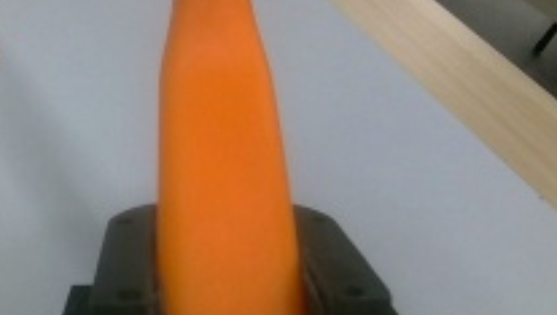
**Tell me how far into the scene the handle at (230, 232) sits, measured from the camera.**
82 millimeters

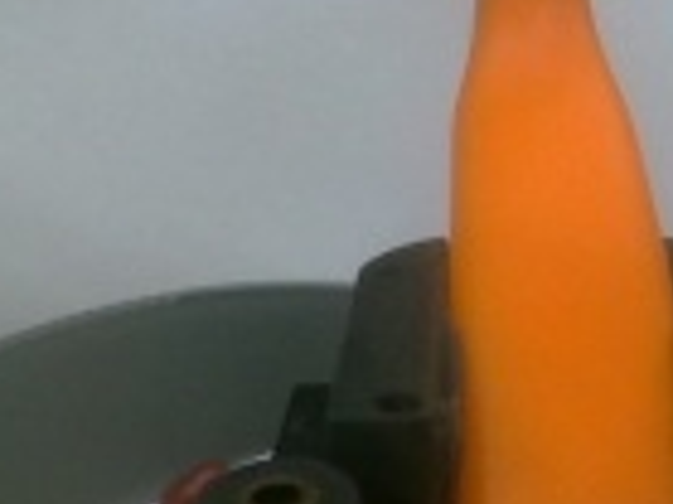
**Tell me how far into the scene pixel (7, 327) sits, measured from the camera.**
258 millimeters

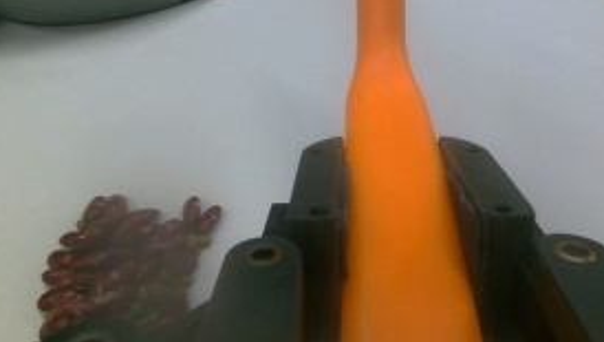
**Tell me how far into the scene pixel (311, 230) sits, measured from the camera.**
78 millimeters

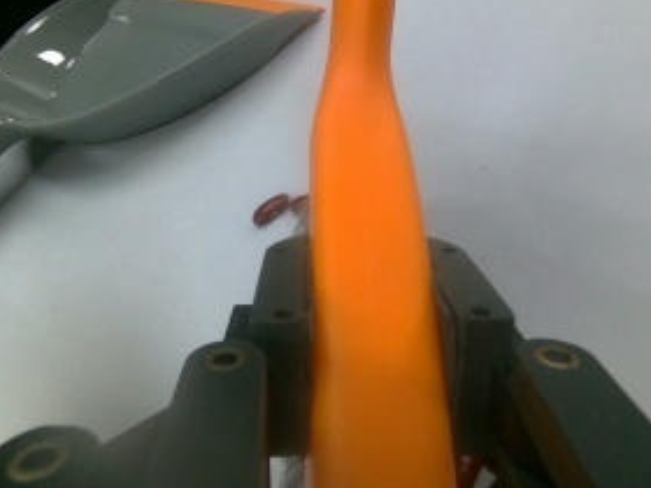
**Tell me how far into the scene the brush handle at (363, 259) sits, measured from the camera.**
84 millimeters

